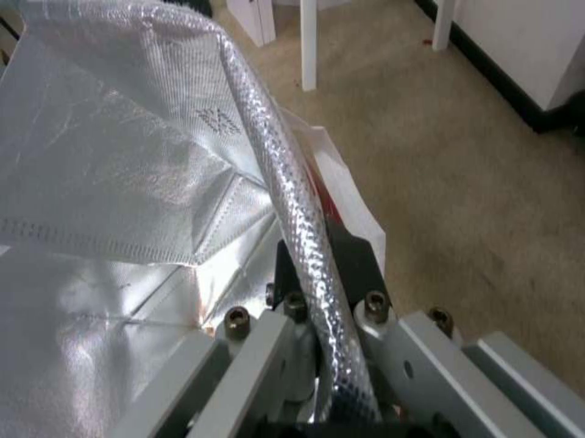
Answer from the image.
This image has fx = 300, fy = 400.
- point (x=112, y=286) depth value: 23cm
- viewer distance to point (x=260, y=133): 12cm
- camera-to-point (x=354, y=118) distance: 100cm
